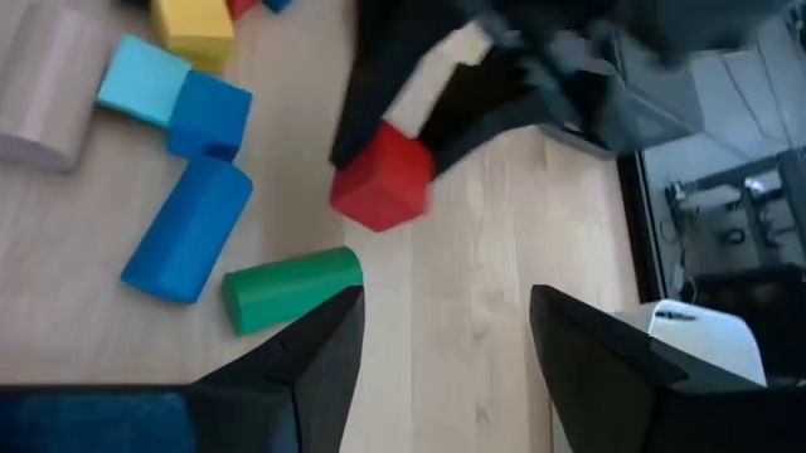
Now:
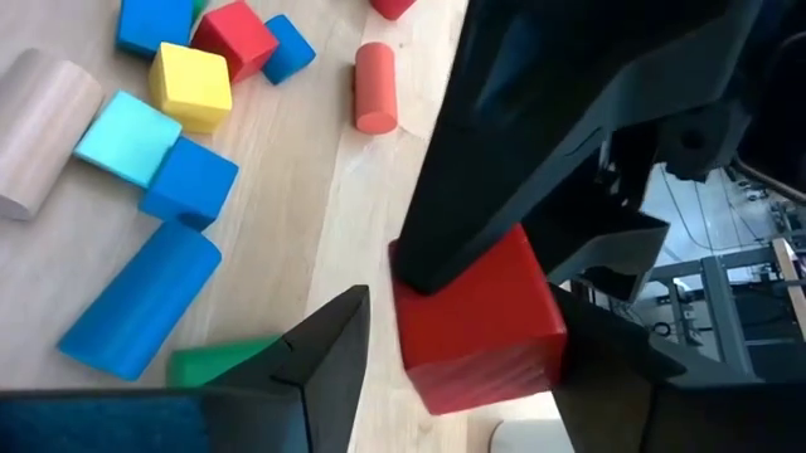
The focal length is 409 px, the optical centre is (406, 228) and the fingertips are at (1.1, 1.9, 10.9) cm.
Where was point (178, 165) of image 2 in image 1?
[192, 98]
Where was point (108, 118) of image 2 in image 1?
[120, 63]
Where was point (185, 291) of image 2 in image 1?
[225, 218]
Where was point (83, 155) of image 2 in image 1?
[103, 101]
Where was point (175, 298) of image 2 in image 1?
[216, 224]
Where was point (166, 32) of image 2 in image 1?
out of view
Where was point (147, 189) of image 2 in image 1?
[169, 128]
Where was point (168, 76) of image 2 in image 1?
[165, 10]
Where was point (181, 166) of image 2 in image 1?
[196, 99]
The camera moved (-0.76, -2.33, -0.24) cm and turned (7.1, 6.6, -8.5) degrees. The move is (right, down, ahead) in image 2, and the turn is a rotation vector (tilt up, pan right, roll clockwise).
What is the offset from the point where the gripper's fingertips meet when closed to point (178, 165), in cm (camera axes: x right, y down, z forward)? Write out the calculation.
Same point in image 1: (192, 98)
Lens distortion: small
With the camera's turn undone = (192, 98) rotated by (-7.1, -6.6, 8.5) degrees = (157, 111)
Shift in y = 111 - 165 = -54 px
Pixels from centre = 111 - 228 = -117 px
Depth = (focal length × move down - pixels from centre × move ahead) / shift = (409 × (-2.33) - (-117) × (-0.24)) / (-54) = (-952.97 - 28.08) / (-54) = -981.05 / (-54) = 18.2 cm
Right of the camera = (x - centre x) × depth / focal length = (178 - 406) × 18.2 / 409 = -10.1 cm
Down from the camera = (y - centre y) × depth / focal length = (165 - 228) × 18.2 / 409 = -2.8 cm
From the fingertips = (right, down, depth) - fingertips = (-10.1, -2.8, 18.2) - (1.1, 1.9, 10.9) = (-11.2, -4.7, 7.3) cm
Between the fingers? no
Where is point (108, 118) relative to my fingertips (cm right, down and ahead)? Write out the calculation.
Same point in image 1: (120, 63)
Lens distortion: small
With the camera's turn undone = (120, 63) rotated by (-7.1, -6.6, 8.5) degrees = (87, 63)
Shift in y = 63 - 118 = -55 px
Pixels from centre = 63 - 228 = -165 px
Depth = (focal length × move down - pixels from centre × move ahead) / shift = (409 × (-2.33) - (-165) × (-0.24)) / (-55) = (-952.97 - 39.6) / (-55) = -992.57 / (-55) = 18.0 cm
Right of the camera = (x - centre x) × depth / focal length = (108 - 406) × 18.0 / 409 = -13.1 cm
Down from the camera = (y - centre y) × depth / focal length = (118 - 228) × 18.0 / 409 = -4.8 cm
From the fingertips = (right, down, depth) - fingertips = (-13.1, -4.8, 18.0) - (1.1, 1.9, 10.9) = (-14.2, -6.7, 7.1) cm
Between the fingers? no
